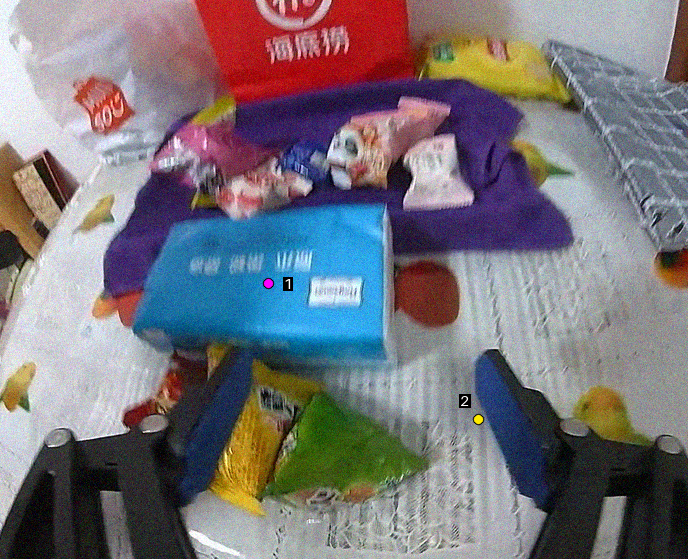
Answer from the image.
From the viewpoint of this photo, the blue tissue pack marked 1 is 189 mm away.
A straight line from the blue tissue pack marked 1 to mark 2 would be 138 mm long.
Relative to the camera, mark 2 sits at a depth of 182 mm.
